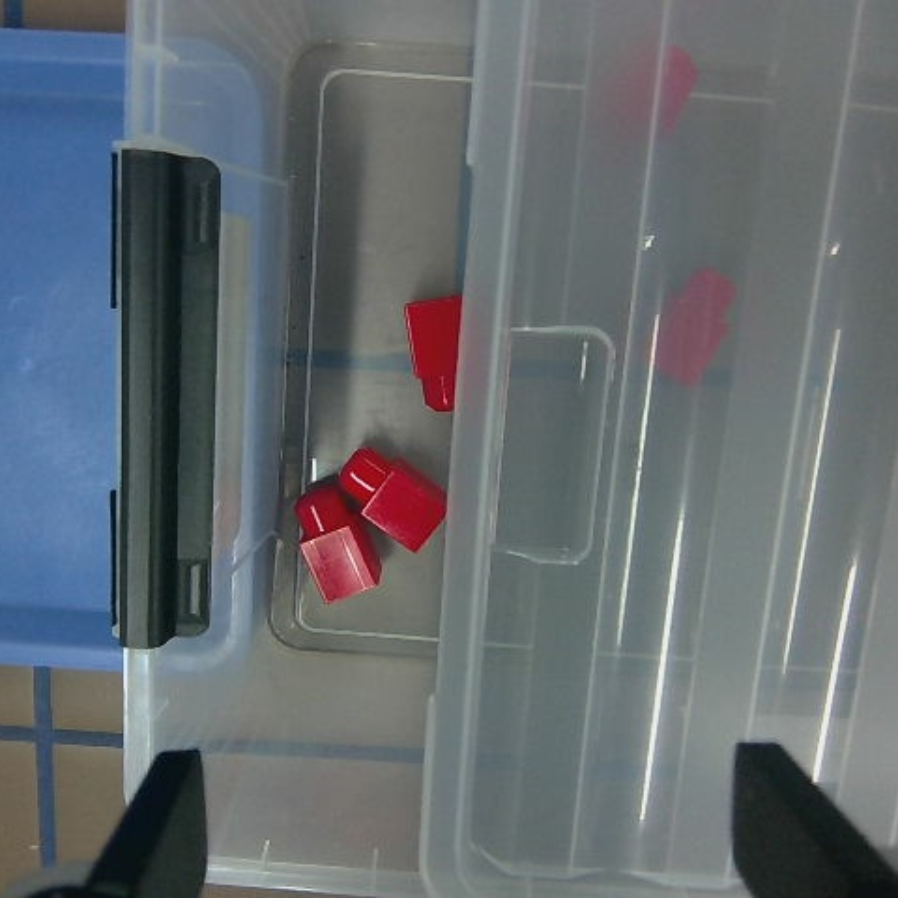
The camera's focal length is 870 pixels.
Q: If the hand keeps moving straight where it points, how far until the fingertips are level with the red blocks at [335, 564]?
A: Around 11.4 inches forward.
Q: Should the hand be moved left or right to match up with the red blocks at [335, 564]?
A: left
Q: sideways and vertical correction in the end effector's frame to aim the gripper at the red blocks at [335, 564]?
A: Shift 1.8 inches left and 1.3 inches down.
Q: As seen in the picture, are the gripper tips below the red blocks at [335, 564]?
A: Yes.
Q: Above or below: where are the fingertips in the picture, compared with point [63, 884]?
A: The fingertips appear above point [63, 884] in the picture.
